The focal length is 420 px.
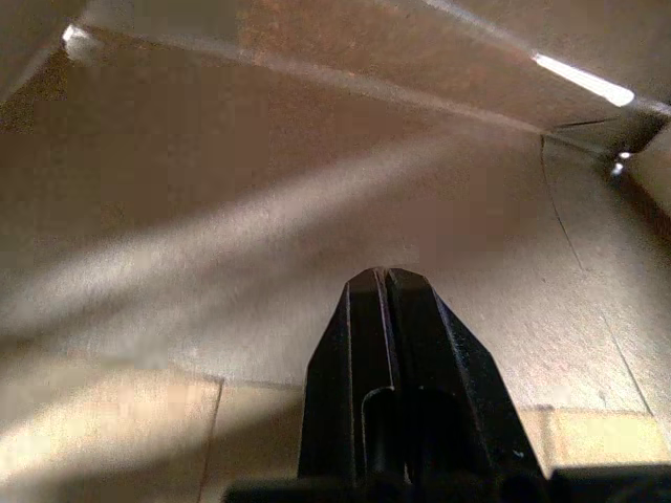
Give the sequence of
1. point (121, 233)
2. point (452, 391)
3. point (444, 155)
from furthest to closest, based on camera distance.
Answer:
point (444, 155)
point (121, 233)
point (452, 391)

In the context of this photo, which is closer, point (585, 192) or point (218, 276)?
point (218, 276)

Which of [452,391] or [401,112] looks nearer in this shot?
[452,391]

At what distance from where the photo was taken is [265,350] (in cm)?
9.2

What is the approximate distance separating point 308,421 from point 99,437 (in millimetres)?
44

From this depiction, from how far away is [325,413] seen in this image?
6.0 centimetres

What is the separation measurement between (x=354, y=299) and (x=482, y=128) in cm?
9.1

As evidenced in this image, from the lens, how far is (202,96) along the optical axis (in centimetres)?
11.5

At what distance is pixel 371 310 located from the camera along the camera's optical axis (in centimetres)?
7.7

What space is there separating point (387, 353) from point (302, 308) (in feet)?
0.114

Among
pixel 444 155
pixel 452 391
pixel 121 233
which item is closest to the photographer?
pixel 452 391

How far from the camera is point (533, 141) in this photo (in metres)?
0.143

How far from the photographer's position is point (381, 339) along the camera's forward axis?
0.072 metres

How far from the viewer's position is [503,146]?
0.138 metres

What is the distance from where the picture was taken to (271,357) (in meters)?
0.092

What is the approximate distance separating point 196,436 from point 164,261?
3.8 cm

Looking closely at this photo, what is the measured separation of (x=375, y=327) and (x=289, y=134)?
68mm

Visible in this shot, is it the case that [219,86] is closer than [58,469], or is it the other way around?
[58,469]

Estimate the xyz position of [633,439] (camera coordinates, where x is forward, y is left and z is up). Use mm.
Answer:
(101, -75, -46)

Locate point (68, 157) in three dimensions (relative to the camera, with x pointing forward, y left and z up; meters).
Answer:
(0.098, 0.062, 0.022)

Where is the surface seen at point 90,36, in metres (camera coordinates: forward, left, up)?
(0.112, 0.065, 0.059)

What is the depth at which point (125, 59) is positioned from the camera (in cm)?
11.2
